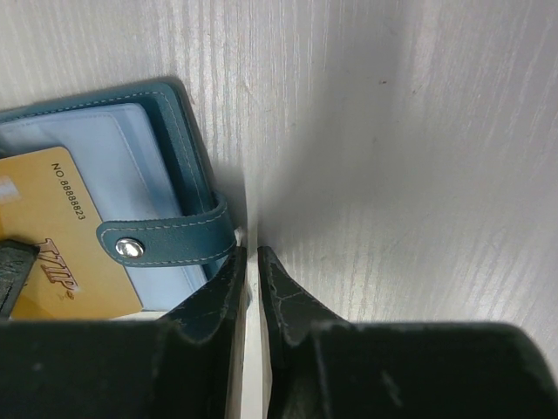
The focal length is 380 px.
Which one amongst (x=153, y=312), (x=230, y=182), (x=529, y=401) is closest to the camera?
(x=529, y=401)

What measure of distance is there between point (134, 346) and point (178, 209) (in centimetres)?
10.4

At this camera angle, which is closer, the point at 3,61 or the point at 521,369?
the point at 521,369

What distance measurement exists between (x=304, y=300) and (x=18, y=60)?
0.392ft

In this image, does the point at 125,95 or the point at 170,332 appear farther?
the point at 125,95

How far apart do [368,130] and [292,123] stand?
0.076ft

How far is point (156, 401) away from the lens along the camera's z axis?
1.42 inches

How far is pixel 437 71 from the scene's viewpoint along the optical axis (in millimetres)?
105

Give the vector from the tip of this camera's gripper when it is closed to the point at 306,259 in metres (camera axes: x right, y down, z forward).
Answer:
(0.022, 0.002, 0.001)

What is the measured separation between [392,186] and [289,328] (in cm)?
7.2

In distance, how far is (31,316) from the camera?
0.162 meters

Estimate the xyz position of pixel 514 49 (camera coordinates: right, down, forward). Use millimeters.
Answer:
(60, -41, 100)

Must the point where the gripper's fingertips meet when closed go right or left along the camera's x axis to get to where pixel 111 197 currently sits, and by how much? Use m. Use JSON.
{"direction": "left", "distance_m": 0.051}

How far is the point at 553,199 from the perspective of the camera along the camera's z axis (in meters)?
0.122

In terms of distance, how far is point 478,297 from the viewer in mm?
148

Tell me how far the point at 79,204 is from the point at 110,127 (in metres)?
0.036

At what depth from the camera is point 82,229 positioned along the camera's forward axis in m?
0.143

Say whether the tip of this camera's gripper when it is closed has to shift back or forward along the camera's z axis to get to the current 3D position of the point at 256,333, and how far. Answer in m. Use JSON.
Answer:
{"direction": "forward", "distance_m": 0.033}

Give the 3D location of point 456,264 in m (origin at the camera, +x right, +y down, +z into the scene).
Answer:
(0.064, 0.020, 0.141)

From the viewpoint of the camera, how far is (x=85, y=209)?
139 mm

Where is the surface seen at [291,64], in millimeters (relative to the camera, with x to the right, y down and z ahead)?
(3, -42, 109)

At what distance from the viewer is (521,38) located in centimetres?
9.8

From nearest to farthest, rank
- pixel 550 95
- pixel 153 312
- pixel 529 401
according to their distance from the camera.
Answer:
1. pixel 529 401
2. pixel 550 95
3. pixel 153 312

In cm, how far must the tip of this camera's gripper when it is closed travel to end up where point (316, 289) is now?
3.2

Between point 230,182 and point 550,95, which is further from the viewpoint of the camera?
point 230,182

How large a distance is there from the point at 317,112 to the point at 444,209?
5.4 cm

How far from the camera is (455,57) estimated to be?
103 millimetres
